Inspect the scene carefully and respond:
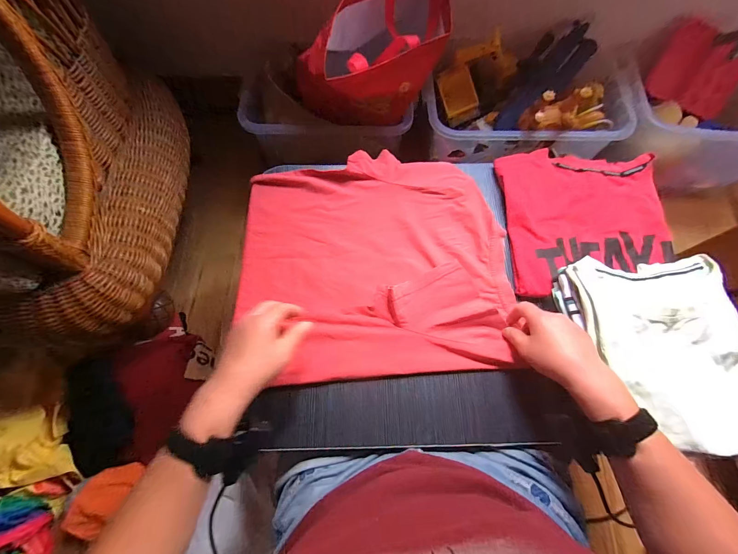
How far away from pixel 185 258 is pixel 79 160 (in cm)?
39.4

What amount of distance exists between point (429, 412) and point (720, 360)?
392mm

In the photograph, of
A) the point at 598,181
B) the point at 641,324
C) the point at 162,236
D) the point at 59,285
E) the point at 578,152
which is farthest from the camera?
the point at 578,152

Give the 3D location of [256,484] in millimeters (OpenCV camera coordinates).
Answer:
(-208, 384, 583)

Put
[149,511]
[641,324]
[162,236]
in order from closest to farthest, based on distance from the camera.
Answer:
1. [149,511]
2. [641,324]
3. [162,236]

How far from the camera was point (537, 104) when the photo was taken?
0.730 metres

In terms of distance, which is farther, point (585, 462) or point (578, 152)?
point (578, 152)

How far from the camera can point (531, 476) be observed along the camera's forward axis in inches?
16.36

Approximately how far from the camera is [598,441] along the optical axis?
355 millimetres

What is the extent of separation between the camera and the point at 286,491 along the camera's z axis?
43.7cm

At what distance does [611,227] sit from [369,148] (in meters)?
0.581

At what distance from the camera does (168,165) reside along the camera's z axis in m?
0.666

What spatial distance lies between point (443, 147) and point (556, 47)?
0.384 meters

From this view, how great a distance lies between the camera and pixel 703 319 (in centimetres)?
42.3

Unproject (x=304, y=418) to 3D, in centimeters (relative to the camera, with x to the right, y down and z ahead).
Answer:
(-9.1, 19.9, 44.2)

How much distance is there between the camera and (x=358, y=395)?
0.455 metres

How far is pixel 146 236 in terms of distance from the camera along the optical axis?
0.595m

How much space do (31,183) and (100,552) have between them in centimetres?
51.4

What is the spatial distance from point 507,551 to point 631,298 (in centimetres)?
38.7

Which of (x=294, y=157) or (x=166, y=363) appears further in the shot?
(x=294, y=157)

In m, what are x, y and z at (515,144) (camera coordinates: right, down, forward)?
(0.370, -0.335, 0.794)

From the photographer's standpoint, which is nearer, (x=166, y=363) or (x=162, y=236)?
(x=162, y=236)

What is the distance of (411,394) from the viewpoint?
46.0 centimetres
